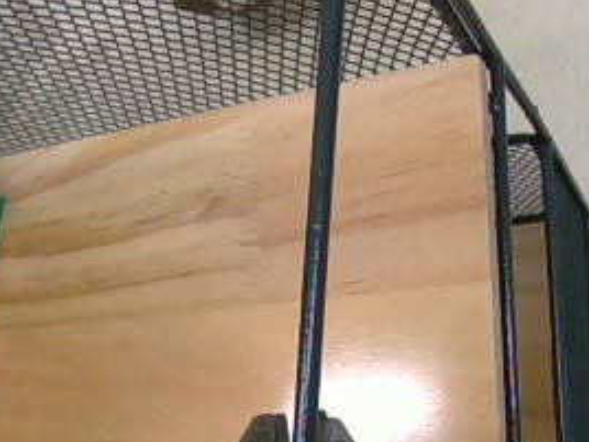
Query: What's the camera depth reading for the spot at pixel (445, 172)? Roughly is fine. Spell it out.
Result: eight inches
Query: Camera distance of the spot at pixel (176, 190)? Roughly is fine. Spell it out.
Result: nine inches
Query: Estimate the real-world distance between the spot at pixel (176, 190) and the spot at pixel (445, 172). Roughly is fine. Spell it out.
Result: three inches
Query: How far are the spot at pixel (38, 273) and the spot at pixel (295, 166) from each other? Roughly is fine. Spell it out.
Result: three inches
